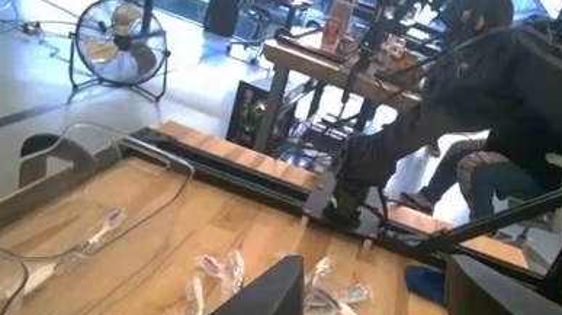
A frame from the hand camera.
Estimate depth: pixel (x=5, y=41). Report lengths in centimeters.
390.8 centimeters.
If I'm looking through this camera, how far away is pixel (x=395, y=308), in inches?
Somewhere near 24.1 inches.
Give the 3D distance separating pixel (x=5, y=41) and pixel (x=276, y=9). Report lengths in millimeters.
Around 2130 millimeters, point to point.
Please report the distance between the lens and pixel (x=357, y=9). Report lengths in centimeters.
I'd estimate 222.1 centimeters.
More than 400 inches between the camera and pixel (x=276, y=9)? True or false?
false
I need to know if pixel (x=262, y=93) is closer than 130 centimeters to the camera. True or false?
false
